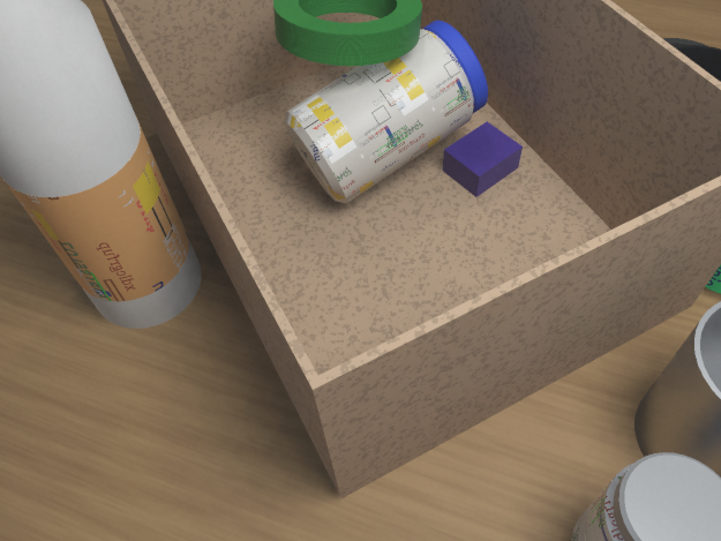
Distance of the jar seen at 388,112 from the lens, in m? Number only.
0.506
Tell me how far into the scene the block seen at 481,158 sits, measured from the camera. Report lengths in m. Number only.
0.559
From the camera, how far is the surface at 165,174, in m? Number only.
0.607
Quick one: depth of the surface at 298,235, in m? Number only.
0.554
Taking depth into account, what's the distance between the surface at 455,114 and the block seen at 481,158, in m? Number only.
0.051
